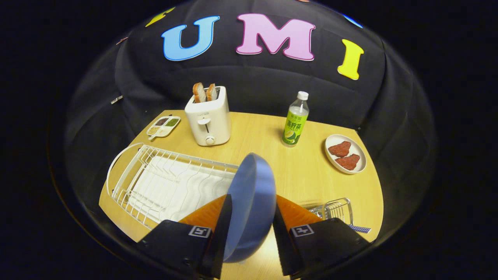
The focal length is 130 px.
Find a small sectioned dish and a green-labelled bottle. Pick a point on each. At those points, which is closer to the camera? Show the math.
Small sectioned dish: pixel (163, 126), depth: about 45.5 cm
Green-labelled bottle: pixel (296, 118), depth: about 33.0 cm
Comparison: 33.0 < 45.5
Answer: green-labelled bottle
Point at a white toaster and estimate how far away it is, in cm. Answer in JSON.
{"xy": [208, 120], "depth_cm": 31.5}
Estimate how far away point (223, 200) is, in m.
0.121
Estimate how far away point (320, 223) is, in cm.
6.3
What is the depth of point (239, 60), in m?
0.406
